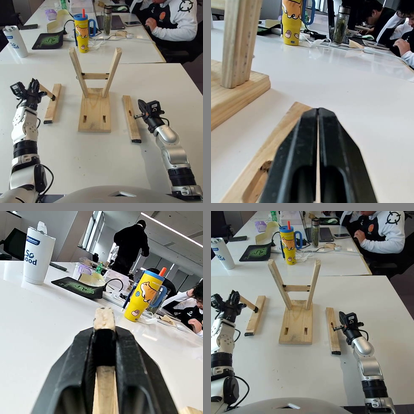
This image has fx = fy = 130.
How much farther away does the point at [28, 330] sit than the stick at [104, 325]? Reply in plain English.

Roughly 0.165 meters farther from the camera.

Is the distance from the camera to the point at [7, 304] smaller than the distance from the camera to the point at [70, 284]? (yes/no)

Yes

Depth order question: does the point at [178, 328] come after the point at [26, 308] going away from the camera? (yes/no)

Yes

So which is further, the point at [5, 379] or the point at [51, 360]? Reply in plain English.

The point at [51, 360], by depth.

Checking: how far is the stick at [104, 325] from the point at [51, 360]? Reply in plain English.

Approximately 0.162 meters.

